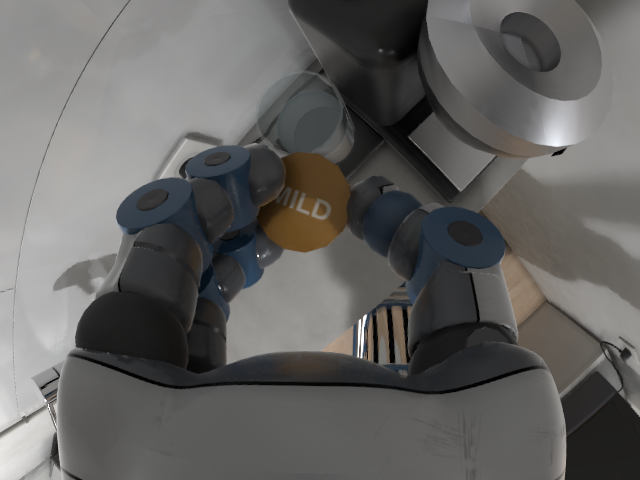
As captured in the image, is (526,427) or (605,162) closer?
(526,427)

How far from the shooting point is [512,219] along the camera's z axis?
2.848 feet

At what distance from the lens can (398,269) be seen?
0.295ft

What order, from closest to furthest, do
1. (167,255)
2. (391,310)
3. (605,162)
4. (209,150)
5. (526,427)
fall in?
1. (526,427)
2. (167,255)
3. (209,150)
4. (605,162)
5. (391,310)

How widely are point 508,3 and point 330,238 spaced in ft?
0.560

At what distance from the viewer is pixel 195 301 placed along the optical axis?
2.55 inches

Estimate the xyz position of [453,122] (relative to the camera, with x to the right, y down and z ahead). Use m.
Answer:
(0.084, -0.074, 0.163)

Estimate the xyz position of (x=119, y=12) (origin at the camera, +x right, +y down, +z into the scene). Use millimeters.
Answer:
(-148, -168, 138)

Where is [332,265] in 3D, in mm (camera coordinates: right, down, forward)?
(19, 39, 453)

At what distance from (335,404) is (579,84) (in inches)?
7.30

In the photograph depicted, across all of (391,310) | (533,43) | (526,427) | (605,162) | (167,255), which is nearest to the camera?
(526,427)

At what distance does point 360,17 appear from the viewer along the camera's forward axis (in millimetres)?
163

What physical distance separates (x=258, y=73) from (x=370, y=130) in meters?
0.174

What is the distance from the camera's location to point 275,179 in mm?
92

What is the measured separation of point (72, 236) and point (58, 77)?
21.6 cm

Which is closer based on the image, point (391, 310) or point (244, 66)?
point (244, 66)

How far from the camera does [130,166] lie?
0.292m

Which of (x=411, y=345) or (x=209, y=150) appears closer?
(x=411, y=345)

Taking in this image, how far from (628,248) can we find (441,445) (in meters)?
0.588

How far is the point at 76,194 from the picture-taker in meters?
0.244

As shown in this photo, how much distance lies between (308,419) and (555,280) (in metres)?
1.202

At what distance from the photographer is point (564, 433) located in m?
0.032

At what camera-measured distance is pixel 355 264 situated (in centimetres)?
44.4
